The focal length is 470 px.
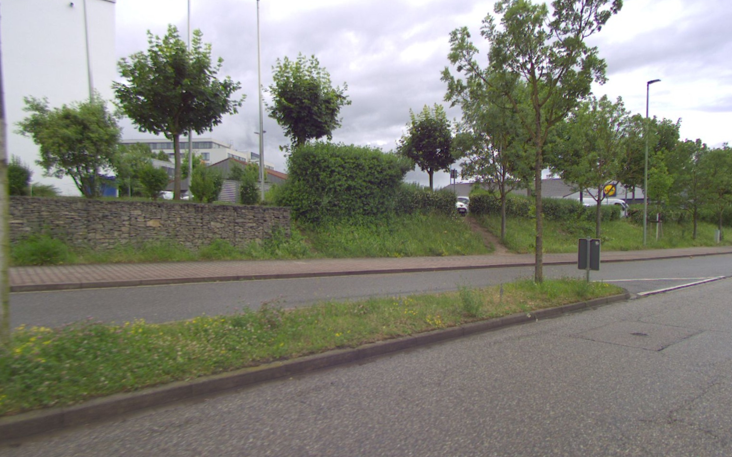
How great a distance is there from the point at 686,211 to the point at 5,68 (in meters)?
56.5

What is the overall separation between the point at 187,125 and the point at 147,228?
4.98 meters

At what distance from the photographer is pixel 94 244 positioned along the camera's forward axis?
12103 mm

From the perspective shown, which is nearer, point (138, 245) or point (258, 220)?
point (138, 245)

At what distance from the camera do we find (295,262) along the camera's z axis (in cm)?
1320

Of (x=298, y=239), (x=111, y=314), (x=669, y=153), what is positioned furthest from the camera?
(x=669, y=153)

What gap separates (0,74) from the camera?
4.10m

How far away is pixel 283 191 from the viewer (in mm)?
17798

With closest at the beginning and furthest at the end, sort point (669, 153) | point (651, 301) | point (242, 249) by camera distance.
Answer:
point (651, 301)
point (242, 249)
point (669, 153)

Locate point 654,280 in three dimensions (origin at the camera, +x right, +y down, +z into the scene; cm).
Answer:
(865, 149, 1426)

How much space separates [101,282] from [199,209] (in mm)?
5462

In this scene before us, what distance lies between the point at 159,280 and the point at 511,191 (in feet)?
71.2

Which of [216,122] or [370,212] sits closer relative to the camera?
[216,122]

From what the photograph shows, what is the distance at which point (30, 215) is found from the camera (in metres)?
11.3

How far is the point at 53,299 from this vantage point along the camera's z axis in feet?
23.7

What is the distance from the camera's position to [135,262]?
1142 cm

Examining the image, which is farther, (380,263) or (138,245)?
(380,263)

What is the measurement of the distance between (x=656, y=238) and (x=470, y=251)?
62.1 ft

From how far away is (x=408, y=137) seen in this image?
24.1 m

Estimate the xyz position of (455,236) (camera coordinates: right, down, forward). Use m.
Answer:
(3.98, 0.34, 21.14)

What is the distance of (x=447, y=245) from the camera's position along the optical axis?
19.9m

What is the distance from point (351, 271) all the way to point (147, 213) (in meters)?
5.83

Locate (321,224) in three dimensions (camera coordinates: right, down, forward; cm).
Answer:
(-163, -15, 1730)
